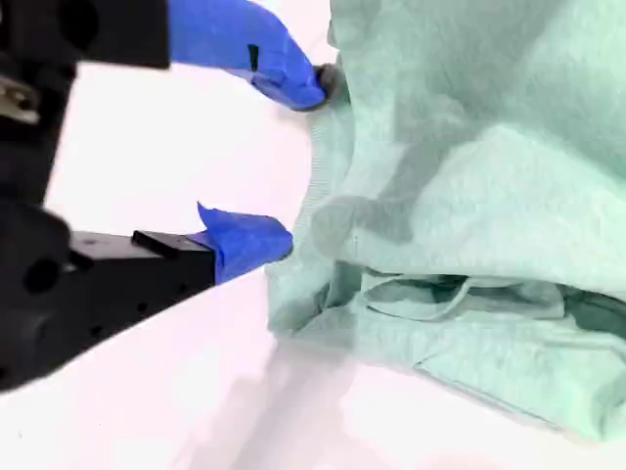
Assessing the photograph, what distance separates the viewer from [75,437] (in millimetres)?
294

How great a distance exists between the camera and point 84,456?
284 millimetres

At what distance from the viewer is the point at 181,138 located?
0.312m

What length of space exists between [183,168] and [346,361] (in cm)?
19.2

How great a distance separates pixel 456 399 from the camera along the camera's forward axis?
0.551 ft

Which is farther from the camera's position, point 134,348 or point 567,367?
point 134,348

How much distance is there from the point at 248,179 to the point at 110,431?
0.199 m

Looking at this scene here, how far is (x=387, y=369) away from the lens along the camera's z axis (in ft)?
0.605

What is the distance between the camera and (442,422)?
0.169 metres

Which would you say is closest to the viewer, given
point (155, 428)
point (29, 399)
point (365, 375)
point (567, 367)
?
point (567, 367)

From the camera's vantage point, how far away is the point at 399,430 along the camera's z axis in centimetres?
17.7

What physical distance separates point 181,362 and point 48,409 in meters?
0.147

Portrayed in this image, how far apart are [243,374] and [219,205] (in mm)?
115

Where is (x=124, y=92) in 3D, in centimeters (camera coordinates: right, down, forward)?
(-18.2, -12.8, 37.2)

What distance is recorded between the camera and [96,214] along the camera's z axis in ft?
1.150

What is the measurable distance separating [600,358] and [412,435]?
78 mm

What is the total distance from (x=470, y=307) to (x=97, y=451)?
0.879ft

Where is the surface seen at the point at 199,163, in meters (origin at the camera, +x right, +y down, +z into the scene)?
(-0.095, -0.049, 0.294)

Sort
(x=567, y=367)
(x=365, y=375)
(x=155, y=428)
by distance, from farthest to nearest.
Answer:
(x=155, y=428) > (x=365, y=375) > (x=567, y=367)

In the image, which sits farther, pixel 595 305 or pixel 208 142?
pixel 208 142

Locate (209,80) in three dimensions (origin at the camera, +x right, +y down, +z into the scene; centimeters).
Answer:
(-9.1, -11.6, 30.9)

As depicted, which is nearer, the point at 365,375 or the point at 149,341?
the point at 365,375

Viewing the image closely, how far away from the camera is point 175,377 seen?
0.257 m
